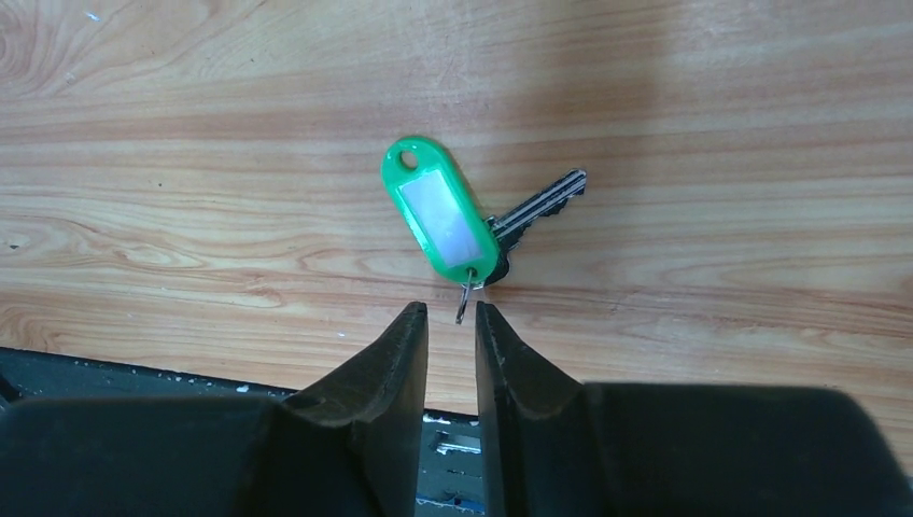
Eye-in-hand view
Operator: Of the black base rail and the silvery key, which has the smaller depth?
Robot: silvery key
Operator: How big is the green plastic tag along its longest side in centimeters?
Robot: 4.9
Operator: How far does the camera sit from the green plastic tag in centimeters?
Robot: 13.5
